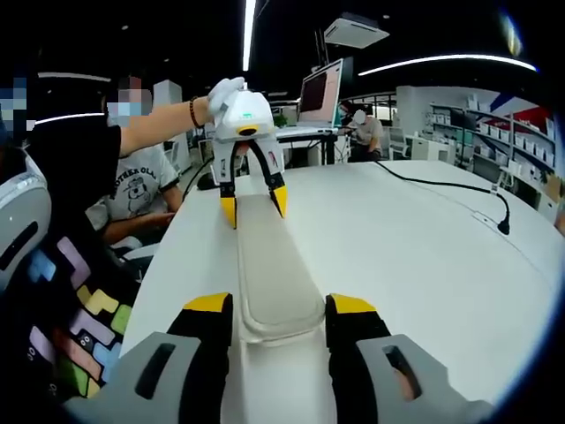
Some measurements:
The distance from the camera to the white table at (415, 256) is 17.4 cm.
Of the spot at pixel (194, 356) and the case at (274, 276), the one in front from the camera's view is the spot at pixel (194, 356).
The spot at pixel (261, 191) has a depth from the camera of 40.5 cm.
